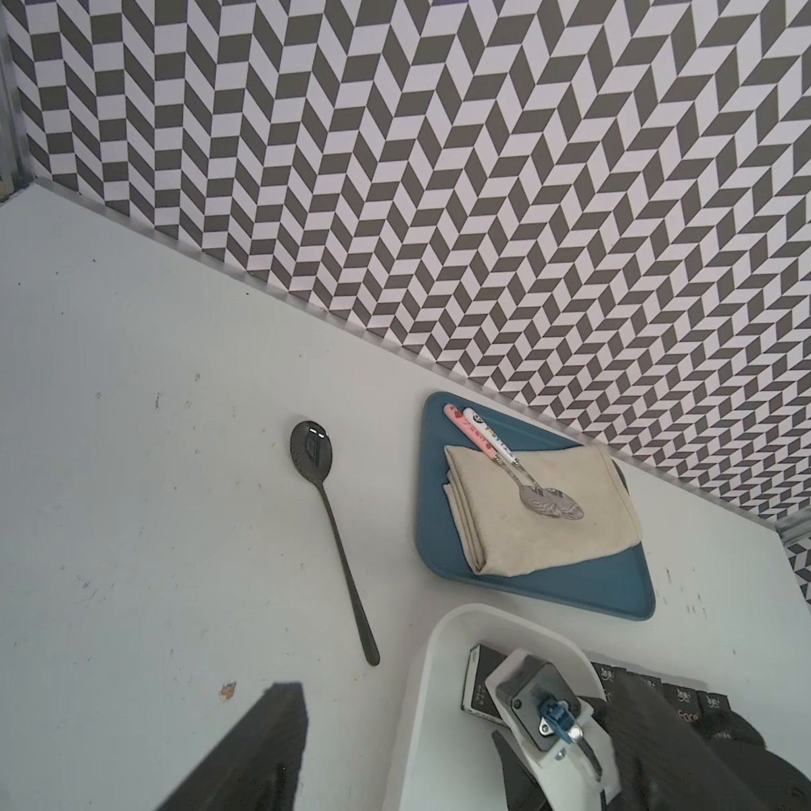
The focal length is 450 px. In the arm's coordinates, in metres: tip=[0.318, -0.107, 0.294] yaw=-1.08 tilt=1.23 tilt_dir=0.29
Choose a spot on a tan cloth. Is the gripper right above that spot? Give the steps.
Tan cloth: at (513, 542)
Going straight down, the gripper lands at: (217, 788)
Offset right in the image ≈ 0.233 m
Offset up in the image ≈ 0.195 m
Image right, in the arm's axes = (cos(yaw), sin(yaw)) = (cos(-1.08), sin(-1.08)) = (0.471, -0.882)
Image up, in the arm's axes = (-sin(yaw), cos(yaw)) = (0.882, 0.471)
Move = offset right · image right + offset up · image up = 0.233 · (0.471, -0.882) + 0.195 · (0.882, 0.471) = (0.282, -0.114) m
Goal = tip + move = (0.318, -0.107) + (0.282, -0.114) = (0.600, -0.221) m
Length of the move = √(0.282² + (-0.114)²) = 0.304 m
Lined up (within 0.02 m)? 0.304 ≥ 0.02, so no
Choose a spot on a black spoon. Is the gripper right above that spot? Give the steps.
Black spoon: at (310, 443)
Going straight down, the gripper lands at: (217, 788)
Offset right in the image ≈ 0.013 m
Offset up in the image ≈ 0.246 m
Image right, in the arm's axes = (cos(yaw), sin(yaw)) = (cos(-1.08), sin(-1.08)) = (0.471, -0.882)
Image up, in the arm's axes = (-sin(yaw), cos(yaw)) = (0.882, 0.471)
Move = offset right · image right + offset up · image up = 0.013 · (0.471, -0.882) + 0.246 · (0.882, 0.471) = (0.223, 0.104) m
Goal = tip + move = (0.318, -0.107) + (0.223, 0.104) = (0.541, -0.003) m
Length of the move = √(0.223² + 0.104²) = 0.246 m
Lined up (within 0.02 m)? 0.246 ≥ 0.02, so no
